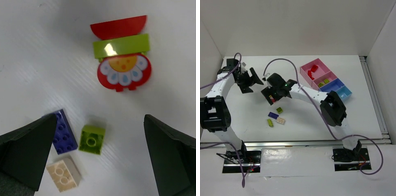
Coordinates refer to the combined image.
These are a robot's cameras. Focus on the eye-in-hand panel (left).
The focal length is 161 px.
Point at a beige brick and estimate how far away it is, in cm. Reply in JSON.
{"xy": [63, 174], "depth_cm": 23.2}
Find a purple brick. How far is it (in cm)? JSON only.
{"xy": [62, 131], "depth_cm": 23.0}
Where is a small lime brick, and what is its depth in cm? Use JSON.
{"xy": [92, 139], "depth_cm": 22.2}
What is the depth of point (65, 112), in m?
0.234
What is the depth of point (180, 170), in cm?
7.6
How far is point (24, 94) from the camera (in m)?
0.235
